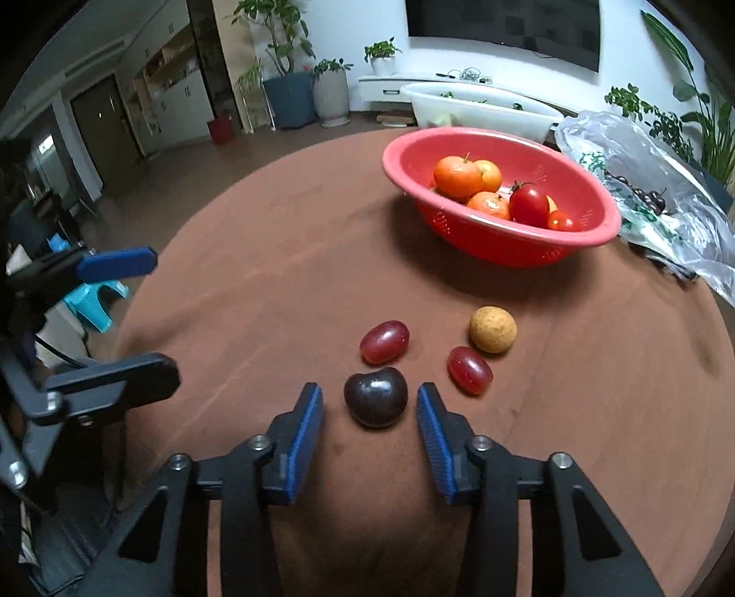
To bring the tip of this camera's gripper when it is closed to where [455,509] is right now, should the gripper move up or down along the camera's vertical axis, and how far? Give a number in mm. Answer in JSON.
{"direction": "down", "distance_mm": 51}

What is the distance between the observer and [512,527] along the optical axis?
45 millimetres

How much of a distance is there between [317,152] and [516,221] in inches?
12.38

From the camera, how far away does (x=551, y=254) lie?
0.143 meters

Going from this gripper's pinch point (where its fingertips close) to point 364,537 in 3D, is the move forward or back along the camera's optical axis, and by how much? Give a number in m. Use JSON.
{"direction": "back", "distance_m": 0.030}

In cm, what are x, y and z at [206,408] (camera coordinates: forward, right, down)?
(14.4, -9.8, 5.4)

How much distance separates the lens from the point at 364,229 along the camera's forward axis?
0.227 m

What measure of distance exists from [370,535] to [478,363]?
3.88 inches

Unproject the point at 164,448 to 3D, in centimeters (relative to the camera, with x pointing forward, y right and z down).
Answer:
(12.7, -12.6, 8.0)

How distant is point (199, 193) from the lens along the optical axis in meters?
1.524

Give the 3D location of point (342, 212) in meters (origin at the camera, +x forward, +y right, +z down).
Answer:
(0.247, -0.024, -0.098)

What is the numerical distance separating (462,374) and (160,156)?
15.830ft

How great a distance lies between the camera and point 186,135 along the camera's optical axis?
2.562m

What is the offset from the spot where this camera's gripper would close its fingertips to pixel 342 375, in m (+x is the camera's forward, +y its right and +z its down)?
(0.022, -0.016, -0.006)

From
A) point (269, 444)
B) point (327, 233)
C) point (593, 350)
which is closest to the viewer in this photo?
point (269, 444)

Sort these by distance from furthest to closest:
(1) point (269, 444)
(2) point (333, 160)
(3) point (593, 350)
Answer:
(2) point (333, 160)
(3) point (593, 350)
(1) point (269, 444)

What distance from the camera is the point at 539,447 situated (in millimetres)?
114

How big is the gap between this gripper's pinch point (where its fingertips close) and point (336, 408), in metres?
0.023

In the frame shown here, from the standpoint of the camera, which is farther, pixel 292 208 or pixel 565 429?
pixel 292 208

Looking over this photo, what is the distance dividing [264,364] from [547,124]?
37.6 centimetres

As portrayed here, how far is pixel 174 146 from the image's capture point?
2.920m

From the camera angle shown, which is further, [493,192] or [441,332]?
[493,192]

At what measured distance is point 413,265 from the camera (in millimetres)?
196

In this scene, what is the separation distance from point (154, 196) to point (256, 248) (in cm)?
257.0

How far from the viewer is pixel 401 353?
0.512 ft

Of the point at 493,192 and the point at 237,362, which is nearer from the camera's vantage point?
the point at 237,362

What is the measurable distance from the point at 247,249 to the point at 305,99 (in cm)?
238.4
